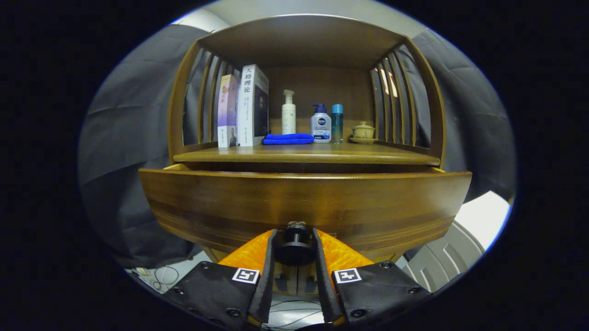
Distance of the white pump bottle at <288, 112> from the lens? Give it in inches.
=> about 17 inches
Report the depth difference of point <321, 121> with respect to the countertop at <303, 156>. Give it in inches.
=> about 8 inches
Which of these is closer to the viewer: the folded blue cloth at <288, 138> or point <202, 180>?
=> point <202, 180>
